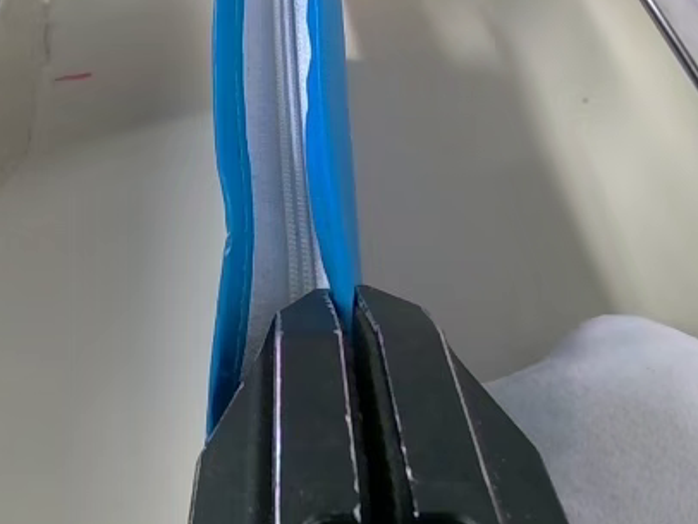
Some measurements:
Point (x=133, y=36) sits 25.5 centimeters from the camera.
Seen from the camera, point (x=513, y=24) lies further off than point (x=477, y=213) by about 3.9 centimeters.
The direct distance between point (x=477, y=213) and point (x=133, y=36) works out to 15.5 centimeters.
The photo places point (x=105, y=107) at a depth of 23.6 centimeters.
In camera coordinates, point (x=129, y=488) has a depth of 16.0 centimeters.
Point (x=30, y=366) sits 18.2 centimeters from the camera.
